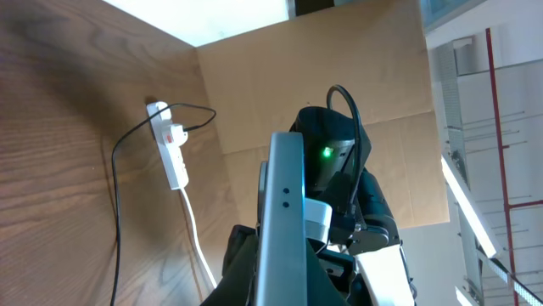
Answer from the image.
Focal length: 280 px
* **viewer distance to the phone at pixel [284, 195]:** 9.0cm
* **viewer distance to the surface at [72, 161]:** 39.7cm
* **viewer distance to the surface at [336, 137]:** 23.4cm
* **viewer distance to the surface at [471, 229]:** 347.8cm
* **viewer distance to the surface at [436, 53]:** 333.3cm
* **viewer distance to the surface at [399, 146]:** 97.9cm
